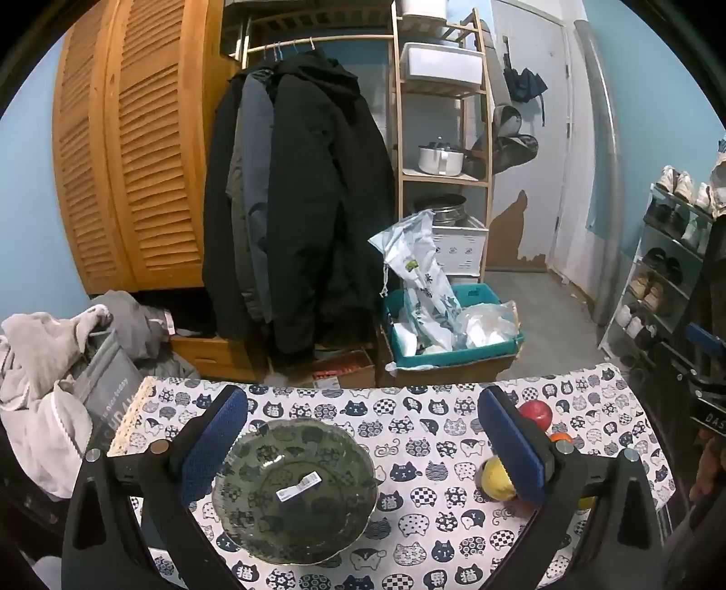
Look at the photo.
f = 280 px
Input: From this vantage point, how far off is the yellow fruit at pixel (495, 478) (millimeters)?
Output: About 303 millimeters from the camera.
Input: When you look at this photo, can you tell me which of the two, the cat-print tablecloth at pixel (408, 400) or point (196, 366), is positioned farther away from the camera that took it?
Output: That's point (196, 366).
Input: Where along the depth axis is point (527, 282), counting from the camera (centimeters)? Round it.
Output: 164 centimeters, roughly.
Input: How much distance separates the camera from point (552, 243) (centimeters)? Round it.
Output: Approximately 164 centimeters.
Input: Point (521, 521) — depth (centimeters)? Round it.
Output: I'd say 27 centimeters.
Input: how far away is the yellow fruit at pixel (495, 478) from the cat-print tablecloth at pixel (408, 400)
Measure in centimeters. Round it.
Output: About 21 centimeters, straight-line.
